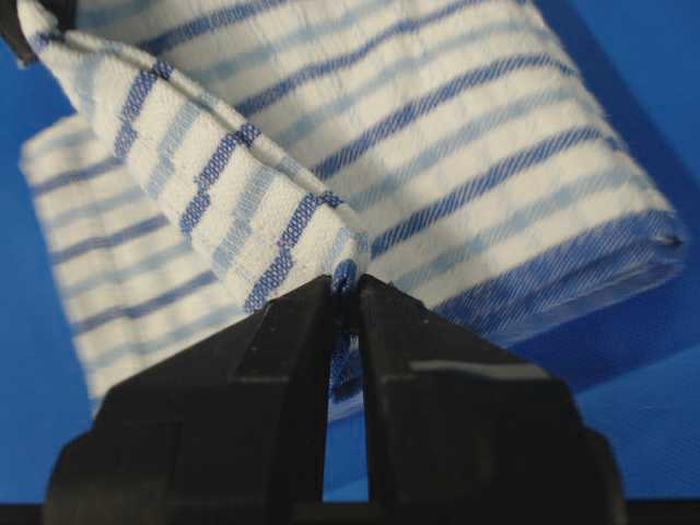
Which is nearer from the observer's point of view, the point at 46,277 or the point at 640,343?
the point at 640,343

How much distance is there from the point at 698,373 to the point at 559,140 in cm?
7.3

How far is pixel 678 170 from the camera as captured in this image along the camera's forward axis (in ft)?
0.67

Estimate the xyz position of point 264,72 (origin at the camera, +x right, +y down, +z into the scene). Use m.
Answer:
(-0.027, -0.066, 0.234)

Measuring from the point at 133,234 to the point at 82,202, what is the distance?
0.02m

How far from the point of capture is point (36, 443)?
0.742ft

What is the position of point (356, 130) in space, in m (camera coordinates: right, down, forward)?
(0.003, -0.045, 0.223)

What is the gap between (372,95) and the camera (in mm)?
224

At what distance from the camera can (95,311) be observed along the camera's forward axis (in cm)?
23.1

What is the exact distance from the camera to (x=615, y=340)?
0.19 metres

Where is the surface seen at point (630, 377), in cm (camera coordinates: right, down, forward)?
(7.6, 2.8, 18.8)

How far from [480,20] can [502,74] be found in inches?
0.85

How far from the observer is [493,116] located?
0.687ft

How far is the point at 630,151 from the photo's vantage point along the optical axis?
209 mm

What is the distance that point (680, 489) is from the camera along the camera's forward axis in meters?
0.18

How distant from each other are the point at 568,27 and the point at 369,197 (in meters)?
0.09

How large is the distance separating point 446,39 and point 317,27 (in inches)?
1.70

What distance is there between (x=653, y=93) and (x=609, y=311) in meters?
0.07

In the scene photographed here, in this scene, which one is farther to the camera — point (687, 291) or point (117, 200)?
point (117, 200)

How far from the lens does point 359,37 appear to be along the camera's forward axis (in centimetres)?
23.2
